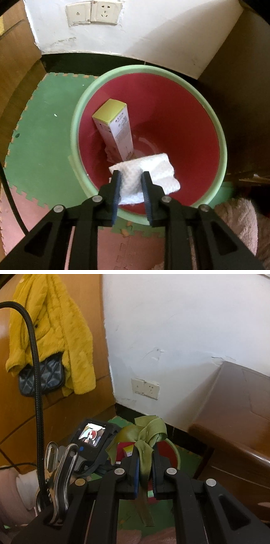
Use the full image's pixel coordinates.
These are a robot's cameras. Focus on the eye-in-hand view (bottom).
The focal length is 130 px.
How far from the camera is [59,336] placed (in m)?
0.373

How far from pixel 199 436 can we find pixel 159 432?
0.039 metres

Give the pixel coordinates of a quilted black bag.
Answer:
[42, 375]

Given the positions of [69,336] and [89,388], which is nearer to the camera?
[69,336]

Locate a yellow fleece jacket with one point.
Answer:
(50,326)

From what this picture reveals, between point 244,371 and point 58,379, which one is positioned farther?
point 58,379

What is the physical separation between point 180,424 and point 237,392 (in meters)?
0.490

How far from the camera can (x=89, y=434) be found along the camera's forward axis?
243 mm

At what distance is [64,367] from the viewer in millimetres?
444

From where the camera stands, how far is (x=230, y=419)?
10.9 cm

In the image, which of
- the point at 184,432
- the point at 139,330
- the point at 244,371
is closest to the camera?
the point at 244,371

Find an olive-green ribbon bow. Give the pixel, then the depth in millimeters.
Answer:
(144,433), 122 millimeters

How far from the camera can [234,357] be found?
0.315 metres

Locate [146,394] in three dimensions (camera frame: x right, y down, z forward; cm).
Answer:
(5.9, -8.0, 68.1)

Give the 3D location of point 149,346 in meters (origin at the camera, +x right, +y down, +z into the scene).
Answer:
(0.061, -0.281, 0.534)

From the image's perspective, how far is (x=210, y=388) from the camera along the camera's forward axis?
43.7 centimetres

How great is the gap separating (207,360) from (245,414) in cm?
36.6

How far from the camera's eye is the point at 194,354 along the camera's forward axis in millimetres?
418

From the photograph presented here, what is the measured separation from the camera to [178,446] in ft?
2.302

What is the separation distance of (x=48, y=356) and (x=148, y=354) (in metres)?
0.432
